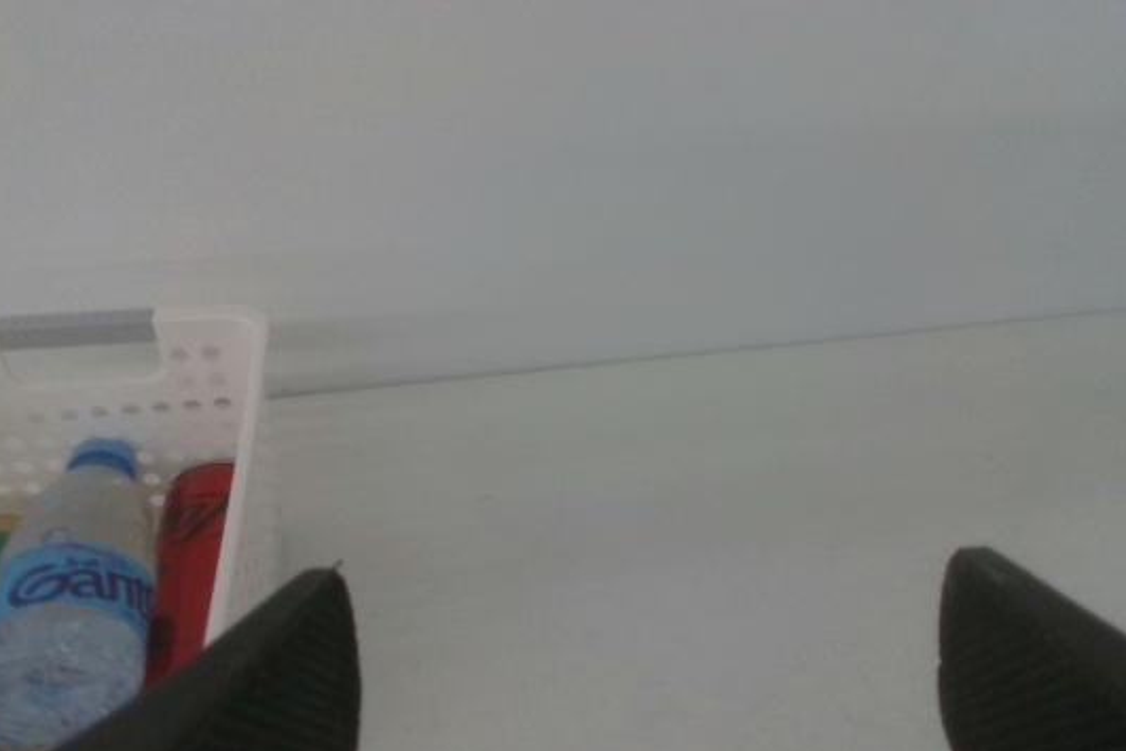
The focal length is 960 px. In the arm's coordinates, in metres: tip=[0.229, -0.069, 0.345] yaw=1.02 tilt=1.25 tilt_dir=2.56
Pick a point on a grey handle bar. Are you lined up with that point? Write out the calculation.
Grey handle bar: at (77, 333)
Where the gripper would land if lowered straight down: below the picture
Error right in the picture ≈ -0.251 m
Error up in the picture ≈ 0.305 m
Picture right, in the arm's axes = (cos(yaw), sin(yaw)) = (cos(1.02), sin(1.02)) = (0.523, 0.852)
Picture up, in the arm's axes = (-sin(yaw), cos(yaw)) = (-0.852, 0.523)
Move = error right * picture right + error up * picture up = -0.251 * (0.523, 0.852) + 0.305 * (-0.852, 0.523) = (-0.391, -0.054) m
Target = tip + move = (0.229, -0.069) + (-0.391, -0.054) = (-0.162, -0.123) m
Length of the move = sqrt((-0.391)^2 + (-0.054)^2) = 0.395 m
Lined up (within 0.02 m)? 0.395 >= 0.02, so no
